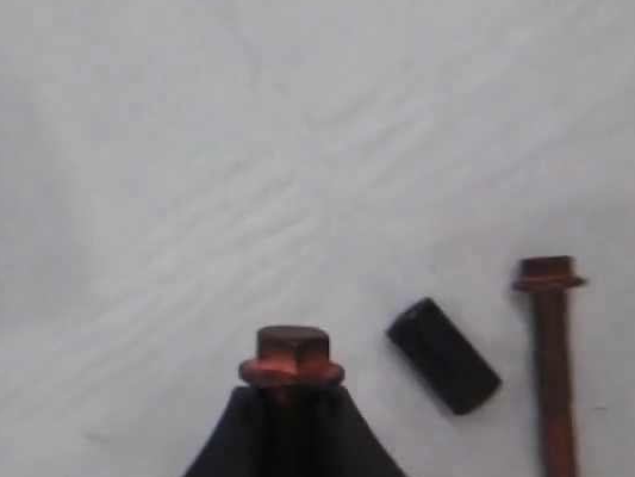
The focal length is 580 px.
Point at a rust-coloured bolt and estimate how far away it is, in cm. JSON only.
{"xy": [547, 277], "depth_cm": 17.1}
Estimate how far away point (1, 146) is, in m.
0.192
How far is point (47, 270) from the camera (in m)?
0.192
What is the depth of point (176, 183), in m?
0.188
